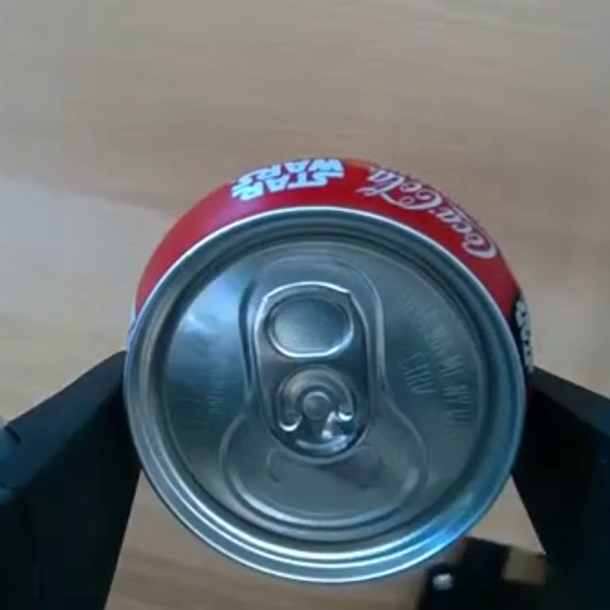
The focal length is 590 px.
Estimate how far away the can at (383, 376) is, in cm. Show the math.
Physical size ≈ 5.5 cm
Edge pixels: (128, 342), (524, 396)
Size in the image = √((524 − 128)² + (396 − 342)²) = 400 px
Distance = focal length × physical size / size in the image = 590 × 5.5 / 400 = 8.1 cm
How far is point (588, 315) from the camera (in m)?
0.194
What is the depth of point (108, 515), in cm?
8.5
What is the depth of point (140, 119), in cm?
19.3
